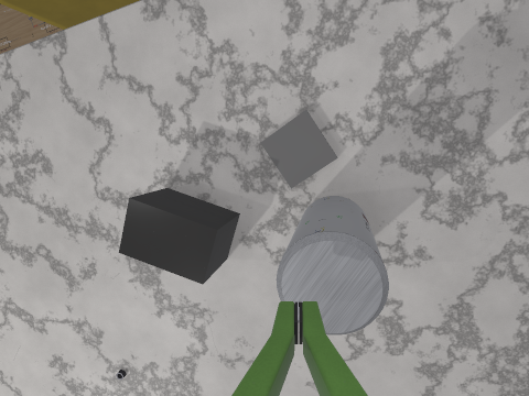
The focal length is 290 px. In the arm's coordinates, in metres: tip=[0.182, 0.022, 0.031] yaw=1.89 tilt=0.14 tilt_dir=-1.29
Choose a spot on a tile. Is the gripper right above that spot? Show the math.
Tile: at (299, 149)
Going straight down, the gripper lands at: (303, 290)
Gap right in the picture ≈ -0.017 m
Gap up in the picture ≈ 0.079 m
Picture right, in the arm's axes = (cos(yaw), sin(yaw)) = (cos(1.89), sin(1.89)) = (-0.314, 0.949)
Picture up, in the arm's axes = (-sin(yaw), cos(yaw)) = (-0.949, -0.314)
Move = gap right · picture right + gap up · picture up = -0.017 · (-0.314, 0.949) + 0.079 · (-0.949, -0.314) = (-0.070, -0.041) m
New position = tip + move = (0.182, 0.022) + (-0.070, -0.041) = (0.112, -0.019) m
Length of the move = √((-0.070)² + (-0.041)²) = 0.081 m
Lined up (within 0.02 m)? 0.081 ≥ 0.02, so no
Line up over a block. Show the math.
Block: at (177, 233)
Going straight down, the gripper lands at: (303, 290)
Gap right in the picture ≈ -0.116 m
Gap up in the picture ≈ 0.010 m
Picture right, in the arm's axes = (cos(yaw), sin(yaw)) = (cos(1.89), sin(1.89)) = (-0.314, 0.949)
Picture up, in the arm's axes = (-sin(yaw), cos(yaw)) = (-0.949, -0.314)
Move = gap right · picture right + gap up · picture up = -0.116 · (-0.314, 0.949) + 0.010 · (-0.949, -0.314) = (0.027, -0.113) m
New position = tip + move = (0.182, 0.022) + (0.027, -0.113) = (0.209, -0.091) m
Length of the move = √(0.027² + (-0.113)²) = 0.116 m
Lined up to begin with (within 0.02 m)? 0.116 ≥ 0.02, so no
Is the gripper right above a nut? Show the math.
Nut: at (120, 374)
Going straight down, the gripper lands at: (303, 290)
Gap right in the picture ≈ -0.244 m
Gap up in the picture ≈ -0.195 m
Picture right, in the arm's axes = (cos(yaw), sin(yaw)) = (cos(1.89), sin(1.89)) = (-0.314, 0.949)
Picture up, in the arm's axes = (-sin(yaw), cos(yaw)) = (-0.949, -0.314)
Move = gap right · picture right + gap up · picture up = -0.244 · (-0.314, 0.949) + (-0.195) · (-0.949, -0.314) = (0.262, -0.170) m
New position = tip + move = (0.182, 0.022) + (0.262, -0.170) = (0.444, -0.148) m
Length of the move = √(0.262² + (-0.170)²) = 0.312 m
Lined up (within 0.02 m)? 0.312 ≥ 0.02, so no
